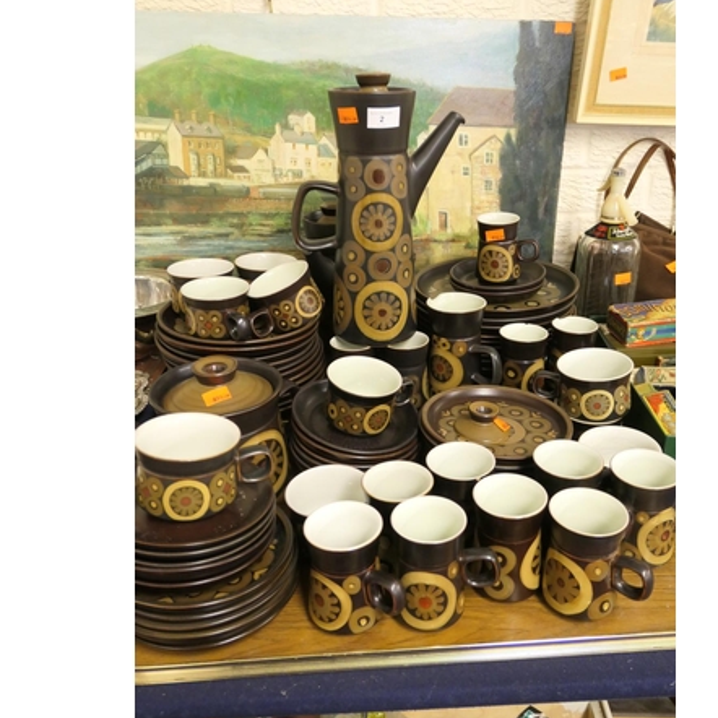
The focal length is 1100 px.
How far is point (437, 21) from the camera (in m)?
1.373
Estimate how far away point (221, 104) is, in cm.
137.7
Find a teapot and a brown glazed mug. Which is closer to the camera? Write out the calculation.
Teapot: at (372, 210), depth ~ 119.0 cm
Brown glazed mug: at (437, 561), depth ~ 98.7 cm
Depths: 98.7 < 119.0
Closer: brown glazed mug
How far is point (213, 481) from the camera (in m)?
0.979
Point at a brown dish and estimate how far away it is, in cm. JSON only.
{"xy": [496, 421], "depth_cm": 115.5}
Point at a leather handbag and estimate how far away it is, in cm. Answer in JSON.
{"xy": [655, 231], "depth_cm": 145.9}
